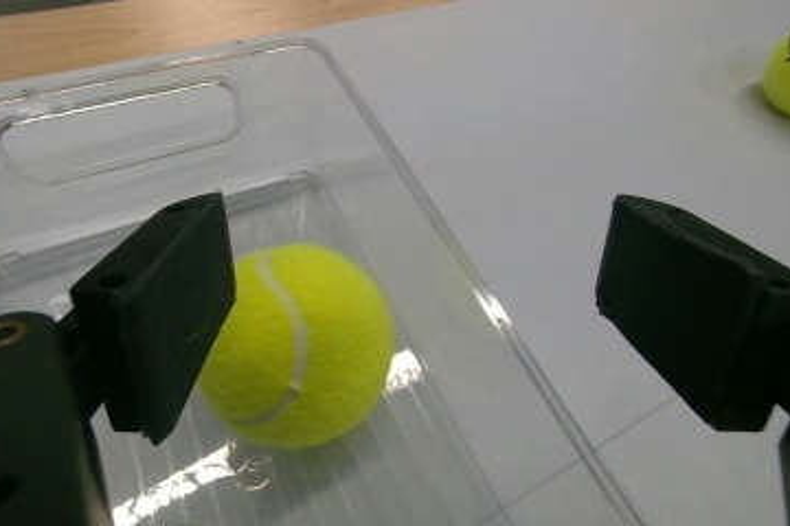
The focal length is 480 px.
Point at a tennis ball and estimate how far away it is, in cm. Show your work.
Location: (297, 364)
Opposite edges: (270, 444), (333, 252)
Apparent size = sqrt((333 - 270)**2 + (444 - 252)**2) = 202 px
Physical size ~ 6.2 cm
Depth = focal length * physical size / apparent size = 480 * 6.2 / 202 = 14.7 cm
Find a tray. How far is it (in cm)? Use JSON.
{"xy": [55, 161], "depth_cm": 23.2}
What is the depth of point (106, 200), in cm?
22.4
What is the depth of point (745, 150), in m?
0.31
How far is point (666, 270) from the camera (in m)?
0.08
